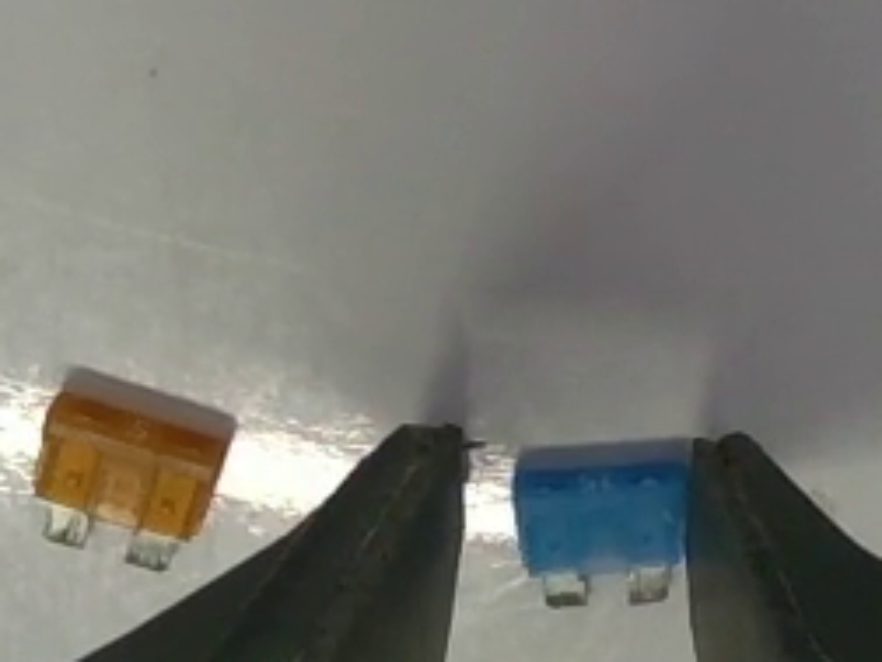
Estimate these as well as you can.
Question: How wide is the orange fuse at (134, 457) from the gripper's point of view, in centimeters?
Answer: 1.9

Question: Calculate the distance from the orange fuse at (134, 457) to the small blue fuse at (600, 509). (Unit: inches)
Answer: 2.0

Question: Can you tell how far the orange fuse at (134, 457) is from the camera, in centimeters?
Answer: 14.8

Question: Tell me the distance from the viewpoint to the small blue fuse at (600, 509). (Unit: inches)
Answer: 6.1

